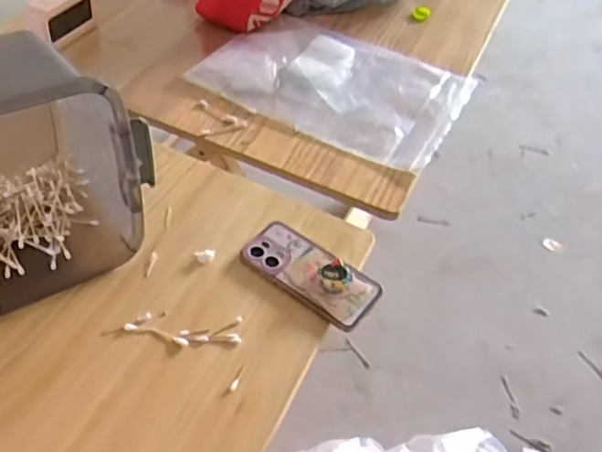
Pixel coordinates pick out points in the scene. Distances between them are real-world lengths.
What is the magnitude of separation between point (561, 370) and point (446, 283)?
311 millimetres

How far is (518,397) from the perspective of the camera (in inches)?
52.60

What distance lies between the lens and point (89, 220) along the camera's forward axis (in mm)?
756

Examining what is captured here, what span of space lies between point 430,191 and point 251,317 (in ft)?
3.810

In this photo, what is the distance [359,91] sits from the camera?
104.5cm

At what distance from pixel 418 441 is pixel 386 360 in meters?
0.327

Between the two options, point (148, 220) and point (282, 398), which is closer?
point (282, 398)

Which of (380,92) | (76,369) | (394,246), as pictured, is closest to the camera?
(76,369)

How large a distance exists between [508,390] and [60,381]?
99.0 centimetres

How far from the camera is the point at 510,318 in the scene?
1464mm

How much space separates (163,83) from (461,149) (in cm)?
108.6

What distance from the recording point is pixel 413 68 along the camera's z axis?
1.097m

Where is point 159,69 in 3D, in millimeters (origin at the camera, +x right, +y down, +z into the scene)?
(-239, -266, 1030)

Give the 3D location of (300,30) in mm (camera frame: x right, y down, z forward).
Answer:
(-3, -356, 1138)

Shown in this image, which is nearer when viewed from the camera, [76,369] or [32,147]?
[76,369]

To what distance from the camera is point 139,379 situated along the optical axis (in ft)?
2.085

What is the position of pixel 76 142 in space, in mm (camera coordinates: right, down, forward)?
(-299, -111, 801)

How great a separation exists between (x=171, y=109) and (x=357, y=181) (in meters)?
0.313

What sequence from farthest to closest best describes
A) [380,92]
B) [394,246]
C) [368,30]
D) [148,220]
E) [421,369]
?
[394,246], [421,369], [368,30], [380,92], [148,220]

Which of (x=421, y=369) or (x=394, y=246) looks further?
(x=394, y=246)

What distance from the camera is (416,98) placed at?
1.047 meters

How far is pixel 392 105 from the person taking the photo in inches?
40.81

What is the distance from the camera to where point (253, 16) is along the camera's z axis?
1.127 m
